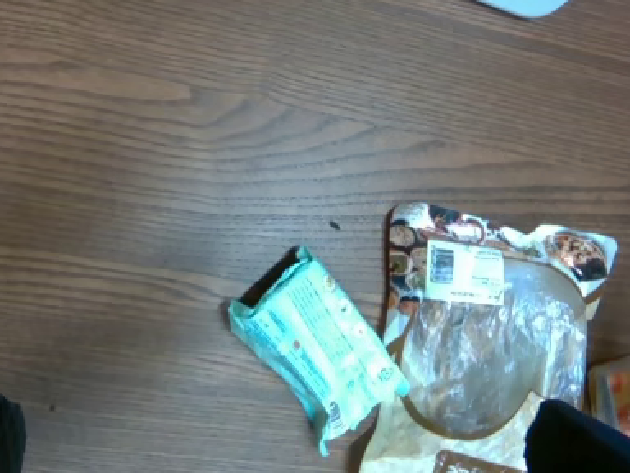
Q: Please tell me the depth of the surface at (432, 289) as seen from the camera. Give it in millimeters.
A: about 363 mm
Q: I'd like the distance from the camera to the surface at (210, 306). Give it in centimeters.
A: about 35.1 cm
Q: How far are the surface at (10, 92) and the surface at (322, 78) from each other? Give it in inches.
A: about 8.0 in
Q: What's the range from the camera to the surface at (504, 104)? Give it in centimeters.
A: about 41.4 cm
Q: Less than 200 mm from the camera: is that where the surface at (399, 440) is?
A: no
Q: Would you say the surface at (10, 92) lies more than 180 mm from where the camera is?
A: yes
